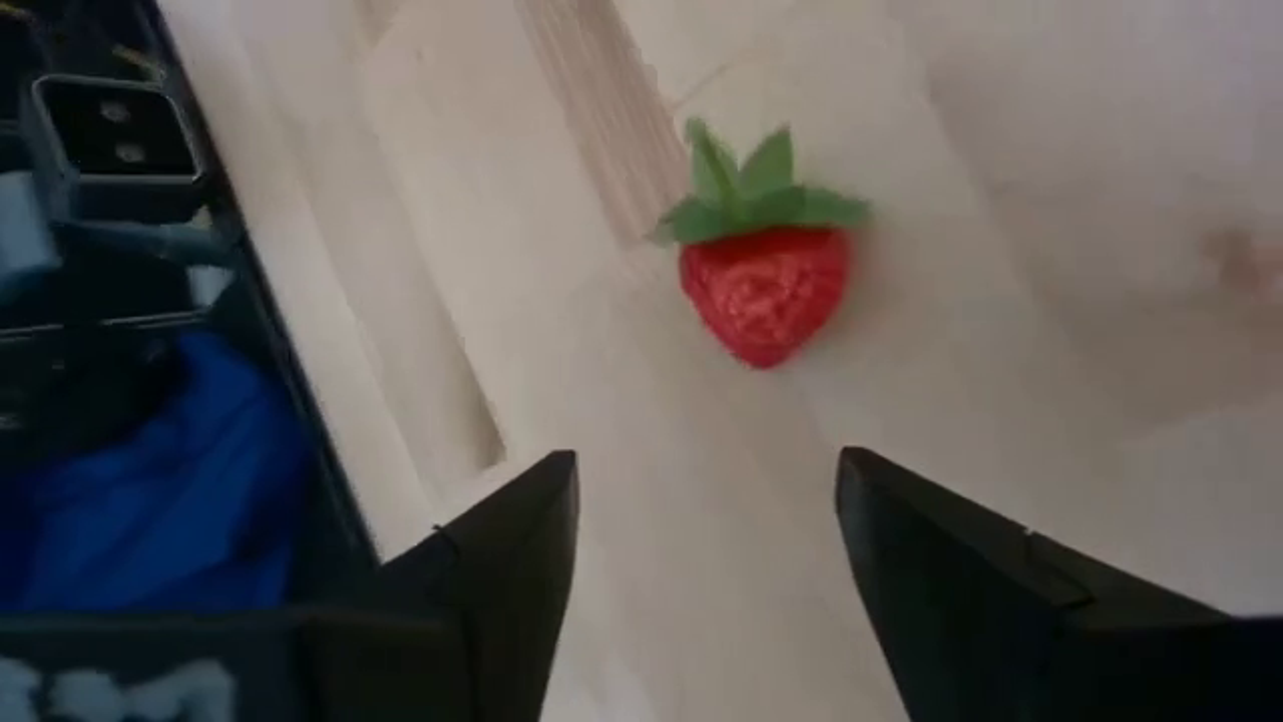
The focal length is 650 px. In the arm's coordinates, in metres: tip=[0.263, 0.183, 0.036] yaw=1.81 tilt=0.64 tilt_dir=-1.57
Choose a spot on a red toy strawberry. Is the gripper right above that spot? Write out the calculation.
Red toy strawberry: pixel (758, 227)
Where the gripper would land: (797, 419)
Error right in the picture ≈ 0.001 m
Error up in the picture ≈ 0.041 m
Picture right, in the arm's axes = (cos(yaw), sin(yaw)) = (cos(1.81), sin(1.81)) = (-0.237, 0.972)
Picture up, in the arm's axes = (-sin(yaw), cos(yaw)) = (-0.972, -0.237)
Move = error right · picture right + error up · picture up = 0.001 · (-0.237, 0.972) + 0.041 · (-0.972, -0.237) = (-0.040, -0.009) m
Target = tip + move = (0.263, 0.183) + (-0.040, -0.009) = (0.223, 0.174) m
Length of the move = √((-0.040)² + (-0.009)²) = 0.041 m
Lined up (within 0.02 m)? 0.041 ≥ 0.02, so no
